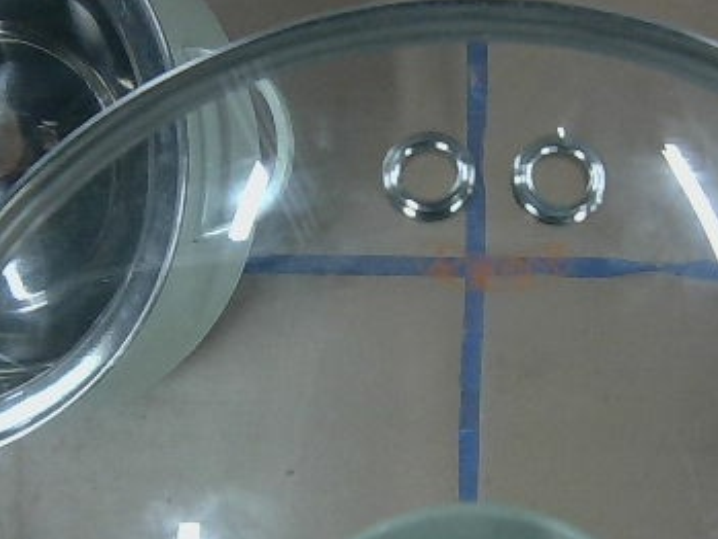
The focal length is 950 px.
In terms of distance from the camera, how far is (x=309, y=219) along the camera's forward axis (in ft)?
1.555

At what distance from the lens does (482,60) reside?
448 millimetres

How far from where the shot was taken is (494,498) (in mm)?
478

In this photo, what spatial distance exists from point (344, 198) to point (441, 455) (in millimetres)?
139

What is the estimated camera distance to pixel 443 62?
462 millimetres

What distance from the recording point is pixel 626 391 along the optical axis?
46.7 centimetres

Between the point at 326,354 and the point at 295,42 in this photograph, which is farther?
the point at 326,354

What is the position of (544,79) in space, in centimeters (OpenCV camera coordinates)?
(8.2, -8.4, 42.3)

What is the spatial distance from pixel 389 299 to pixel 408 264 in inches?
0.79

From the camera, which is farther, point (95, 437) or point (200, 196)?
point (95, 437)

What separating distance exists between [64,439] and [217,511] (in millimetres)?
89

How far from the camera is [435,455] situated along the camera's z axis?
1.578 ft

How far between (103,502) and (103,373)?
17.2cm

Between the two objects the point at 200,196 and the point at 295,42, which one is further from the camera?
the point at 200,196

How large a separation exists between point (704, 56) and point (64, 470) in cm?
41.8

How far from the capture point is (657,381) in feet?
1.527

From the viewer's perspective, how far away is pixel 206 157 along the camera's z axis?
372 mm

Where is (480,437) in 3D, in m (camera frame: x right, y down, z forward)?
(0.062, 0.085, 0.478)

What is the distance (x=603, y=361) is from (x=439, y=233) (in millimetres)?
104

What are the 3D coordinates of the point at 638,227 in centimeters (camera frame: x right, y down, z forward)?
(13.6, -2.1, 45.9)

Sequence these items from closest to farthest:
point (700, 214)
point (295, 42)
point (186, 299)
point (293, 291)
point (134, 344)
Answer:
point (295, 42)
point (134, 344)
point (186, 299)
point (700, 214)
point (293, 291)

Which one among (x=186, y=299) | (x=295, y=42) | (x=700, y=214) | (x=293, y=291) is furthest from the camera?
(x=293, y=291)

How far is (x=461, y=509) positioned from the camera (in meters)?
0.150
